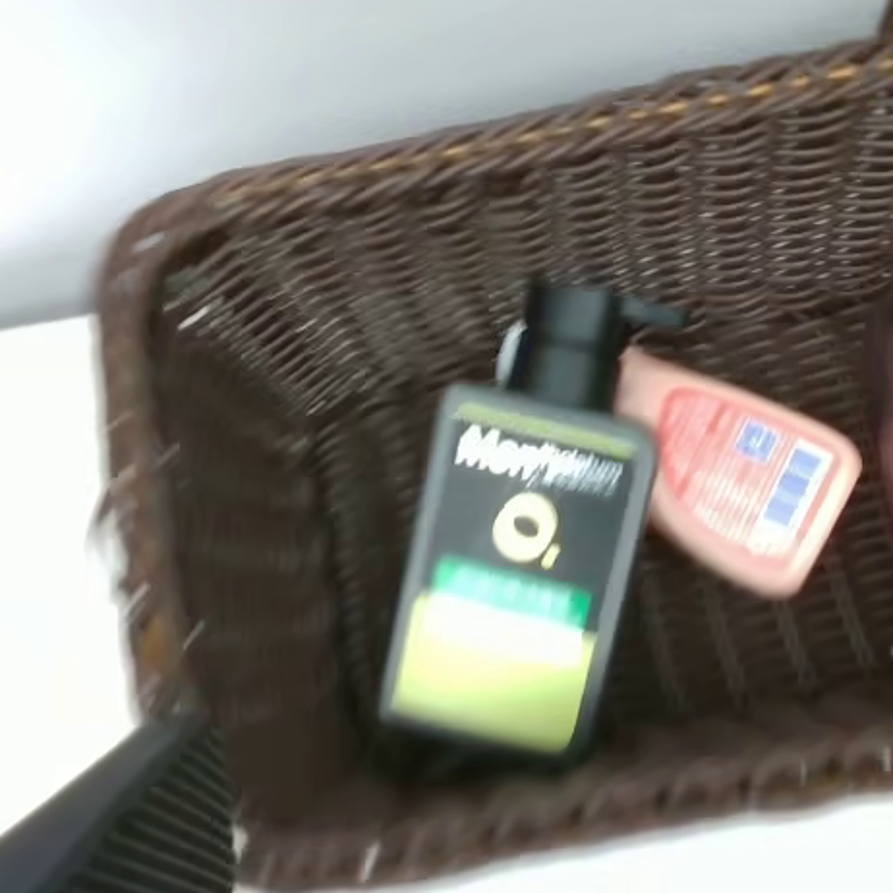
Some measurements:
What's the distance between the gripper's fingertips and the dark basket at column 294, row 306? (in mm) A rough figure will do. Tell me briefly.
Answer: Distance from the fingertips to the dark basket: 261 millimetres.
